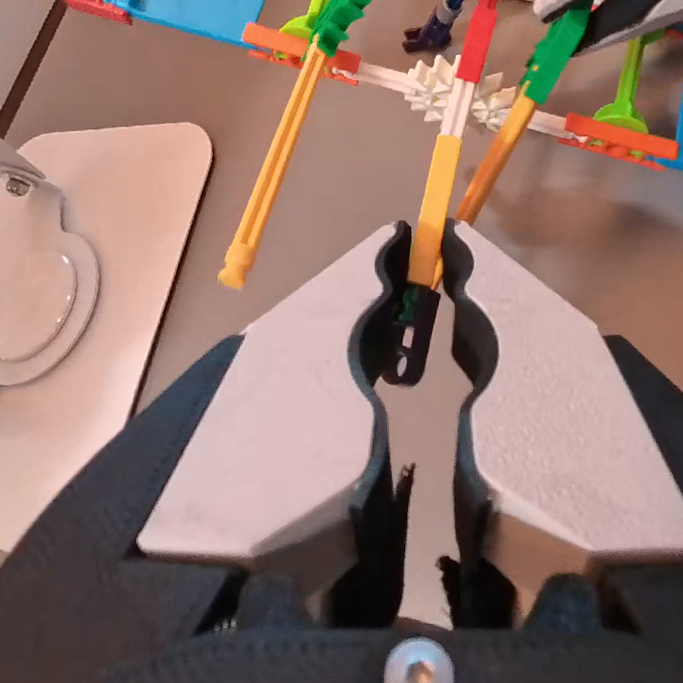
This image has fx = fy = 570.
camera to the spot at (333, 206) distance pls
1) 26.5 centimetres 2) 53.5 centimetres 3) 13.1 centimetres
1
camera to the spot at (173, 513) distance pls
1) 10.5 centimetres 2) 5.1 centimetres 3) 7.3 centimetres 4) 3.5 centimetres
3
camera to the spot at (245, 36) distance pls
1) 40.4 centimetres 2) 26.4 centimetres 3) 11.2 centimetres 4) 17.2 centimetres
4
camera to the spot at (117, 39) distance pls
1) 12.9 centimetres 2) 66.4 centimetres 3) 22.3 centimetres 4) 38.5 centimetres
4
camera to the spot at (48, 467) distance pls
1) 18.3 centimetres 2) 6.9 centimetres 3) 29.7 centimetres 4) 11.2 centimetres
3
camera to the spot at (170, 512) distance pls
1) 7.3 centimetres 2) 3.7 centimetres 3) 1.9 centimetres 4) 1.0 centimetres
1
